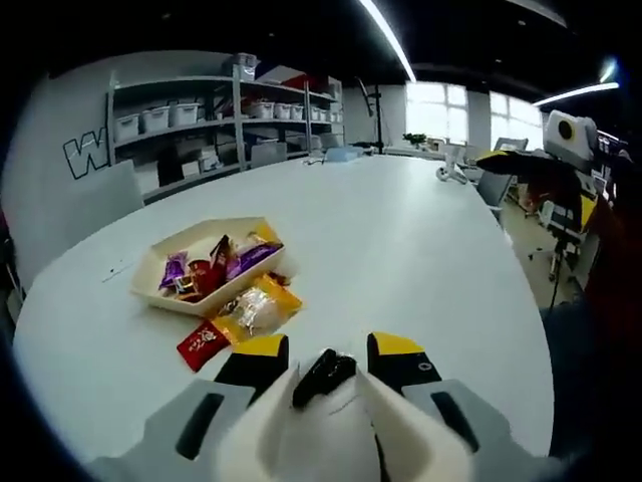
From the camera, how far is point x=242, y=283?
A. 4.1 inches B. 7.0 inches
B

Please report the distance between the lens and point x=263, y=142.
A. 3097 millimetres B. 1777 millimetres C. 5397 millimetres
A

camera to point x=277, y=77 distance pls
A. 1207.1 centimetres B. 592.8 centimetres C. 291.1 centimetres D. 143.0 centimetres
C

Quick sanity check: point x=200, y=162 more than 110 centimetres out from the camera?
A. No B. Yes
B

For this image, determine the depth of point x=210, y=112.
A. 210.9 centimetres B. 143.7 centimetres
A

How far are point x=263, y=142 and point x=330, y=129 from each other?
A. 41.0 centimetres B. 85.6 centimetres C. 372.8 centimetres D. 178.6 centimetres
D

